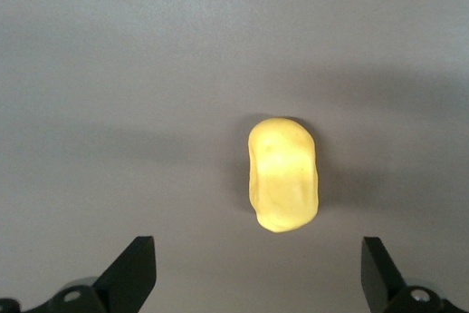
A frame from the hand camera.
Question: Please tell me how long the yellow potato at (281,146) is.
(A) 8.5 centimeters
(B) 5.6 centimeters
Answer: (A)

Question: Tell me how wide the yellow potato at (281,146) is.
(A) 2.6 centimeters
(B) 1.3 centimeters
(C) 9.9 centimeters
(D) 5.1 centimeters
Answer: (D)

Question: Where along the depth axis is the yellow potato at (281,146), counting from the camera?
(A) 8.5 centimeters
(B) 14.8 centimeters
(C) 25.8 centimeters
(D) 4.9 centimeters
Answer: (C)

